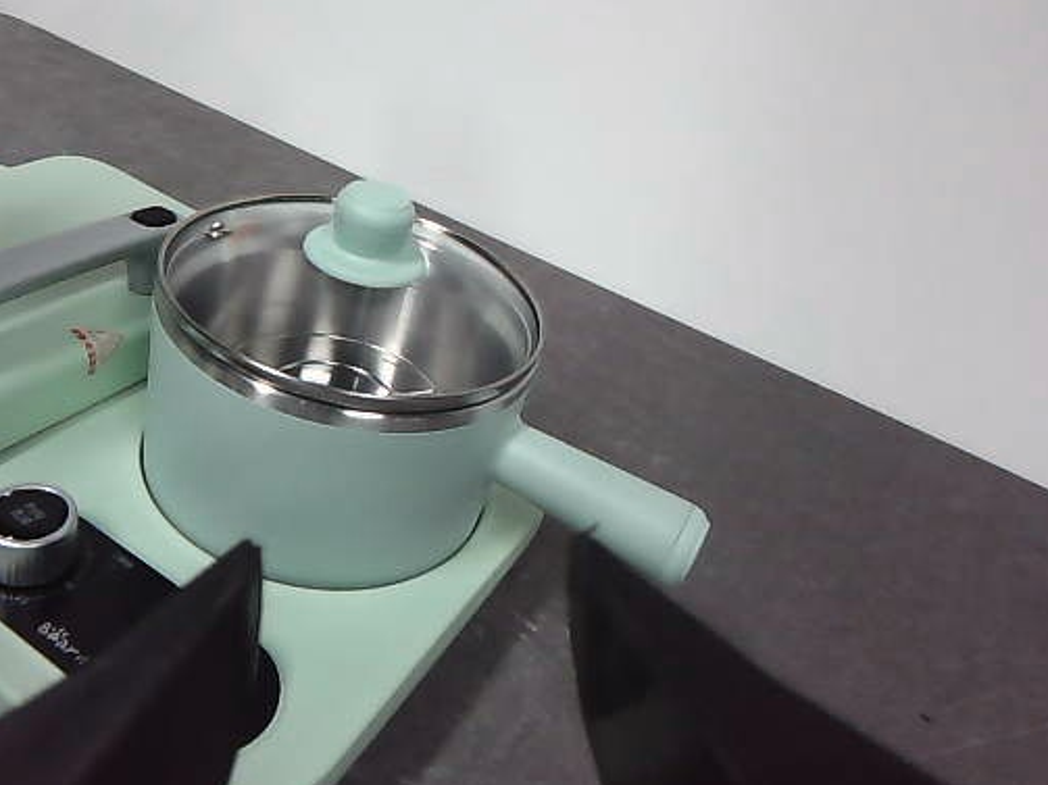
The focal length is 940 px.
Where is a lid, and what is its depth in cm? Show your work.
Position in the image: (357, 275)
Opposite edges: (161, 278), (539, 326)
Span in pixels = √((539 − 161)² + (326 − 278)²) = 381 px
Physical span ≈ 15.2 cm
Distance = focal length × physical span / span in pixels = 940 × 15.2 / 381 = 37.5 cm
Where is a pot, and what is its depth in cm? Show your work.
Position in the image: (346, 348)
Opposite edges: (419, 220), (426, 570)
Span in pixels = √((426 − 419)² + (570 − 220)²) = 350 px
Physical span ≈ 15.1 cm
Distance = focal length × physical span / span in pixels = 940 × 15.1 / 350 = 40.6 cm
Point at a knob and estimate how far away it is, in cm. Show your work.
Position in the image: (28, 544)
Opposite edges: (28, 486), (28, 586)
Span in pixels = 586 − 486 = 100 px
Physical span ≈ 3.6 cm
Distance = focal length × physical span / span in pixels = 940 × 3.6 / 100 = 33.8 cm
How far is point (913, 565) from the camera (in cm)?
55.0
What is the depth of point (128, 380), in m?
0.429
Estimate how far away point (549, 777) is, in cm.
38.0
